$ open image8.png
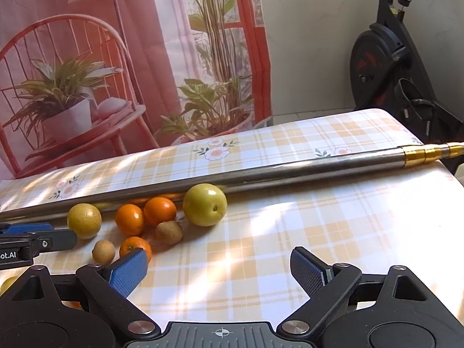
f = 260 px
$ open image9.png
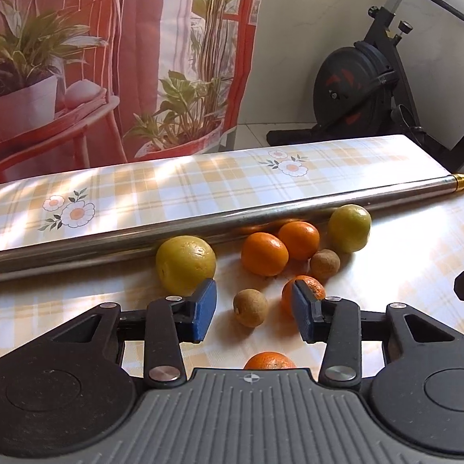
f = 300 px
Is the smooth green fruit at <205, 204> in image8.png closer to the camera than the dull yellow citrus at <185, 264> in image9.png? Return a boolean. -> false
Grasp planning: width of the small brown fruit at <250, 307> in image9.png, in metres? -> around 0.026 meters
